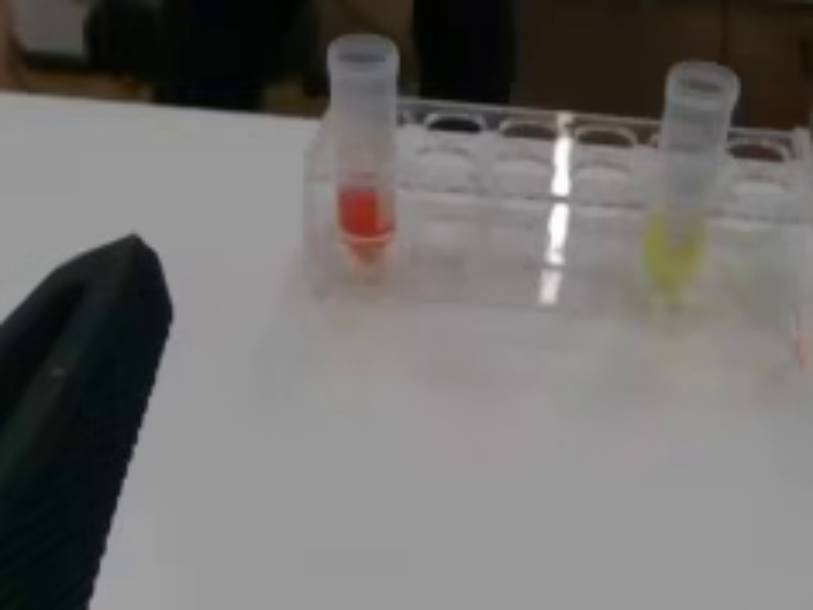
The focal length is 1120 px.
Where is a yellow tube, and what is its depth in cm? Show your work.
Location: (680, 198)
Edges: (671, 305), (706, 63)
Span in pixels = √((706 - 671)² + (305 - 63)²) = 245 px
Actual span ≈ 12.0 cm
Depth = focal length × actual span / span in pixels = 1120 × 12.0 / 245 = 54.9 cm
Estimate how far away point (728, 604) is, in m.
0.417
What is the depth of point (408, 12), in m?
2.635
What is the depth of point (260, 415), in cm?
48.7
